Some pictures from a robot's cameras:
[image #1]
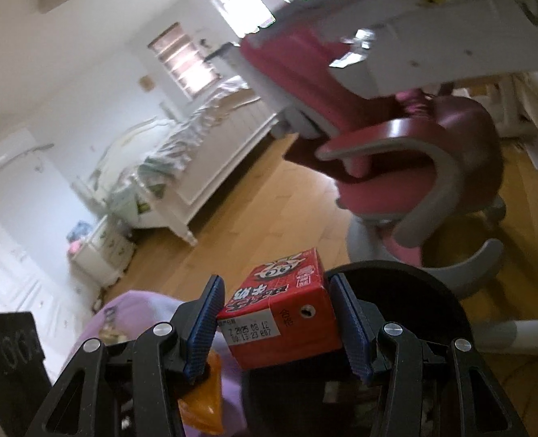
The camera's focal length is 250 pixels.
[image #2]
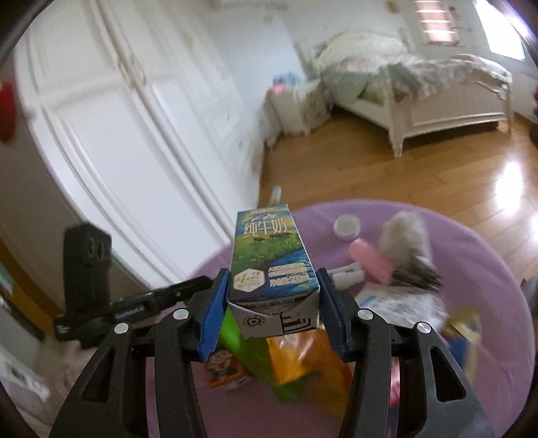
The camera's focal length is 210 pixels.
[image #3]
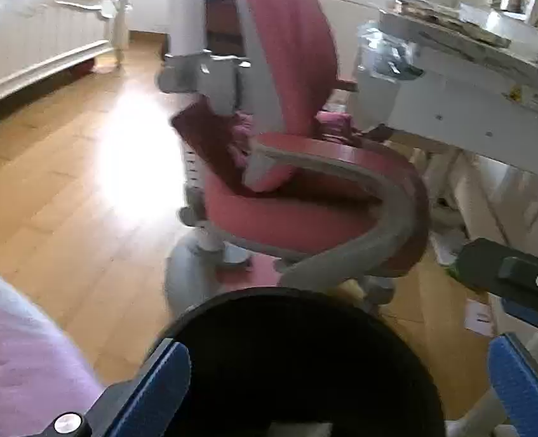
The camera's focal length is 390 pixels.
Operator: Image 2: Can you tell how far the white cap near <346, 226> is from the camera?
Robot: 0.31 m.
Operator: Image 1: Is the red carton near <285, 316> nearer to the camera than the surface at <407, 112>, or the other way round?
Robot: The red carton near <285, 316>.
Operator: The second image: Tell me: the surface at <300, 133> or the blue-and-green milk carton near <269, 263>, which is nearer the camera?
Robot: The blue-and-green milk carton near <269, 263>.
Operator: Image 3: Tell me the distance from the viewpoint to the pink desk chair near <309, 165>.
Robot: 0.48 m.
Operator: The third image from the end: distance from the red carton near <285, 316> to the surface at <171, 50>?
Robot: 4.60 m.
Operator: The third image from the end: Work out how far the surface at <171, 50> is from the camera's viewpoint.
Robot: 3.28 m.
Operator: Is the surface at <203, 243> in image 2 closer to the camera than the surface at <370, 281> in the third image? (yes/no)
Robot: Yes.
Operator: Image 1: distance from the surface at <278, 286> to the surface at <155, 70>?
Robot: 4.57 m.
